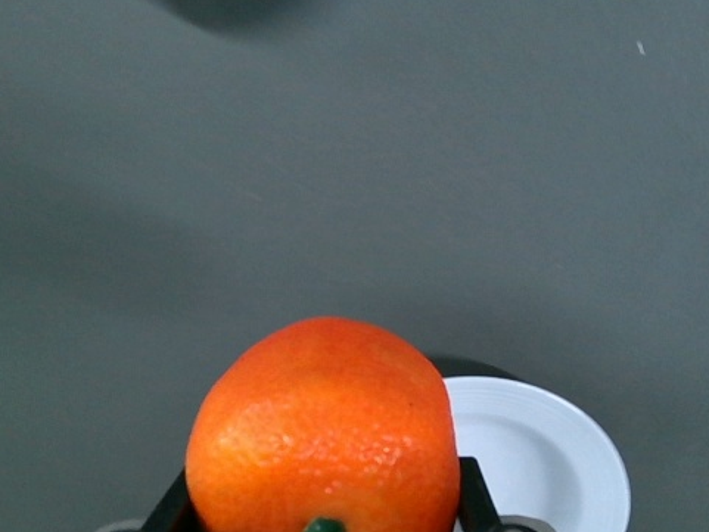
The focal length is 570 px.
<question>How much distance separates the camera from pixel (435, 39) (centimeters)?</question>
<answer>Estimated at 32.5 centimeters.</answer>
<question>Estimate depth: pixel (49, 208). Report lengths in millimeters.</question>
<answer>Maybe 372 millimeters.</answer>
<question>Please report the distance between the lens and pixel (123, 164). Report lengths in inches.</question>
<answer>It's 14.2 inches away.</answer>
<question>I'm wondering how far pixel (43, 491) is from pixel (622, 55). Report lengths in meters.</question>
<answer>0.506 meters or so.</answer>
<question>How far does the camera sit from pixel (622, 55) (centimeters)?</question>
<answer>It's about 32.0 centimeters away.</answer>
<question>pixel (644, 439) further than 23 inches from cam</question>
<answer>no</answer>
